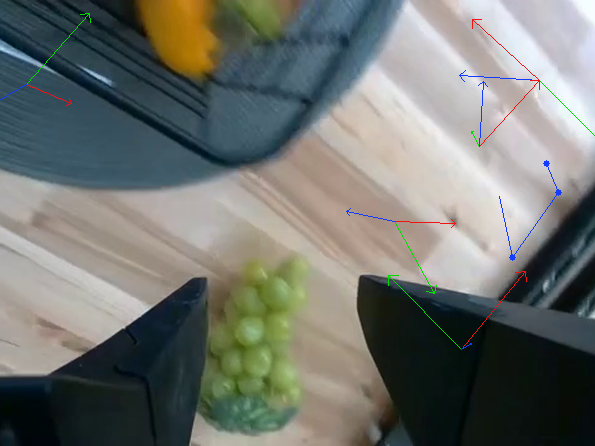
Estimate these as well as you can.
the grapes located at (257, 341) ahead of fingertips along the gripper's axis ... 10.9 cm
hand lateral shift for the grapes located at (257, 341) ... left by 0.5 cm
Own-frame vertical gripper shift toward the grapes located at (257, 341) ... down
